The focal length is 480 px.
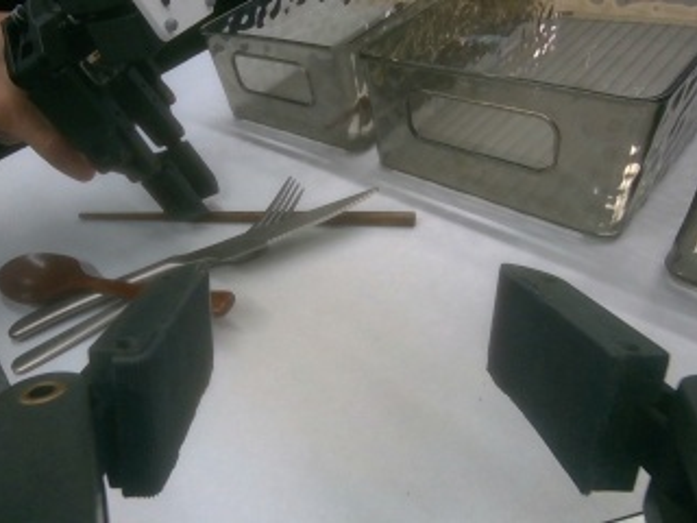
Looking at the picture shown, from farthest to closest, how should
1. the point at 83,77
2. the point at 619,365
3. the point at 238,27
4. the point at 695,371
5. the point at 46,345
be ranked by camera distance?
the point at 238,27, the point at 46,345, the point at 83,77, the point at 695,371, the point at 619,365

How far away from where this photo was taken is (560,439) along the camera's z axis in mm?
80

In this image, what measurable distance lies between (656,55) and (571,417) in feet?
1.235

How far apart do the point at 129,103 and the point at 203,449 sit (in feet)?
0.679

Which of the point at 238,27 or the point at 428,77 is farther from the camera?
the point at 238,27

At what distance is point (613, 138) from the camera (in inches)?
8.17

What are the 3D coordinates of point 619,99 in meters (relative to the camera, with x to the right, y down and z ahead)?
(0.106, -0.064, 0.195)

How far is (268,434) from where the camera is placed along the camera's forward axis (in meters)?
0.199

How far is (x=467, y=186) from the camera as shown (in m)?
0.279

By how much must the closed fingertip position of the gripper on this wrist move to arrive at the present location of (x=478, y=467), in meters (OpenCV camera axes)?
(0.048, 0.069, 0.066)

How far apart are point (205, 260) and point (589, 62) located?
0.316m

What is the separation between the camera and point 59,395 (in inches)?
2.49

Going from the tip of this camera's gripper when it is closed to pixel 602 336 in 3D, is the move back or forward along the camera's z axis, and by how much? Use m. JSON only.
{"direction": "back", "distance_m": 0.041}

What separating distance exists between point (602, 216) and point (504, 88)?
0.077 meters

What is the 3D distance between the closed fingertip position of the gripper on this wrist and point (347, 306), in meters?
0.131

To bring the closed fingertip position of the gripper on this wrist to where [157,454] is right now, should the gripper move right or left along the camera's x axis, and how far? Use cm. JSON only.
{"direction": "left", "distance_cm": 2.9}

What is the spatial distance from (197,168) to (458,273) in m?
0.179

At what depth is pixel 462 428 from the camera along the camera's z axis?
7.48 inches

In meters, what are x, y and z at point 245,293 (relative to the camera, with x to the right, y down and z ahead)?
(-0.058, 0.018, 0.261)

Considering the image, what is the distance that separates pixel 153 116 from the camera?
28.6 centimetres

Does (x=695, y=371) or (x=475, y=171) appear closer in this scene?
(x=695, y=371)

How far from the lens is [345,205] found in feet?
0.888

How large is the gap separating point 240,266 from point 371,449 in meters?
0.134

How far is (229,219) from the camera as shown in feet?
1.008

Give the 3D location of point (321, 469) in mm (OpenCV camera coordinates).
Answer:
(-11, 82, 186)

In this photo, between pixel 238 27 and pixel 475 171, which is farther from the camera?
pixel 238 27

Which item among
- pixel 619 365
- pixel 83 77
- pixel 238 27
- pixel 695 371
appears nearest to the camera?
pixel 619 365
